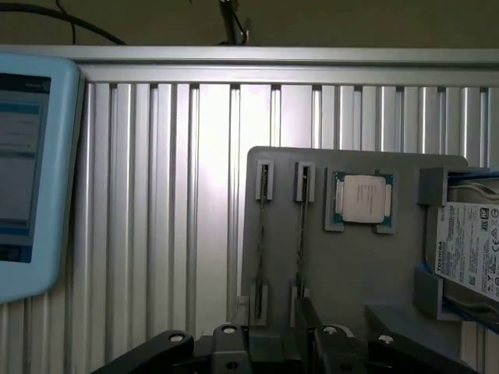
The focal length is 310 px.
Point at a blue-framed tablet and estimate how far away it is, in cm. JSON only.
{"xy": [23, 171], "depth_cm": 26.8}
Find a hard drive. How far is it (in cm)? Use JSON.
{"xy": [472, 250], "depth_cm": 21.8}
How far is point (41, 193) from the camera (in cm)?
26.2
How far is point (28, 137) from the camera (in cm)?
26.9
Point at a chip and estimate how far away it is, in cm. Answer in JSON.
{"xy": [363, 199], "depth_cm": 27.3}
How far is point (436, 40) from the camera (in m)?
1.141
